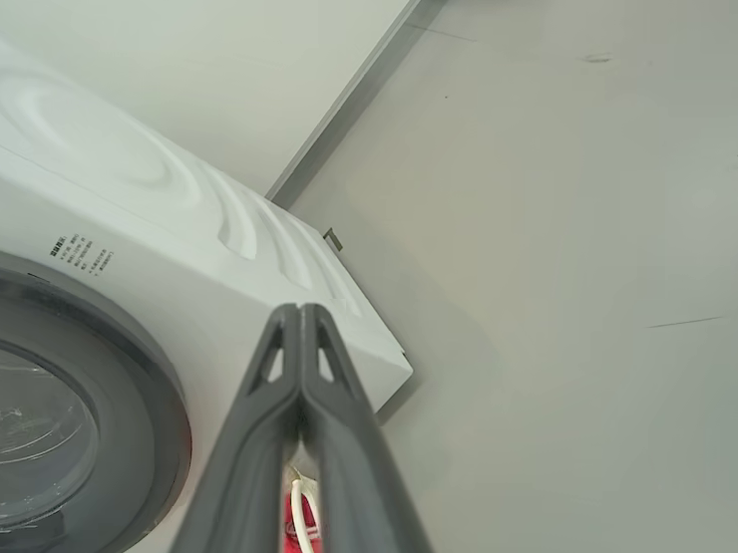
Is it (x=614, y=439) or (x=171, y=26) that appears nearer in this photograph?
(x=614, y=439)

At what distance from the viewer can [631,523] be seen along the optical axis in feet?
1.403

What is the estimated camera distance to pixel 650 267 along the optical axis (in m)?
0.525

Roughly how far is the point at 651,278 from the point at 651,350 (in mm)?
74

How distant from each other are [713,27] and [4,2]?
37.93 inches

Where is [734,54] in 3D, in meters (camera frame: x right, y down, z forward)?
(0.369, -0.226, 0.573)

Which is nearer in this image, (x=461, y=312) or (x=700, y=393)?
(x=700, y=393)

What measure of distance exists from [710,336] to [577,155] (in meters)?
0.280

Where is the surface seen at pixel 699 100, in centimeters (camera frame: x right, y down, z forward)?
(33.7, -18.1, 57.7)

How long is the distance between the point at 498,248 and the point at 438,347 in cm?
14.8

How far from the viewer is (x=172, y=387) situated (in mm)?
419

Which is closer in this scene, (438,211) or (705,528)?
(705,528)

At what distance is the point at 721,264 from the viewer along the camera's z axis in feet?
1.587

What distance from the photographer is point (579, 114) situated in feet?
2.240

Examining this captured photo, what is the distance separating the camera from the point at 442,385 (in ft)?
2.067

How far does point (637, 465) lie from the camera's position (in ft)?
1.465

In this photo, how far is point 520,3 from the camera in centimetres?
88.7

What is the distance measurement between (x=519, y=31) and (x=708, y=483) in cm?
70.8

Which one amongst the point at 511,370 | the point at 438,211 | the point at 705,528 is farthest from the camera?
the point at 438,211

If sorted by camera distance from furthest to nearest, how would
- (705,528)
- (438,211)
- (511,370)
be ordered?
(438,211), (511,370), (705,528)

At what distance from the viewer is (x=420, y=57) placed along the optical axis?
1.045 metres

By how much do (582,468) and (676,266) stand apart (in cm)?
20.8

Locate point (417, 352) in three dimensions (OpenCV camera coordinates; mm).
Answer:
(63, 103, 684)
